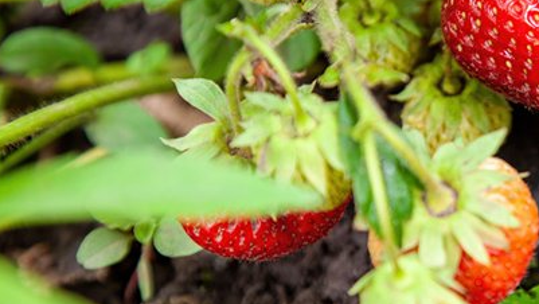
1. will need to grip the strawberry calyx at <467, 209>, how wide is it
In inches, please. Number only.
0.8
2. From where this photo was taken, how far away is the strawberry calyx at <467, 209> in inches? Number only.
9.6
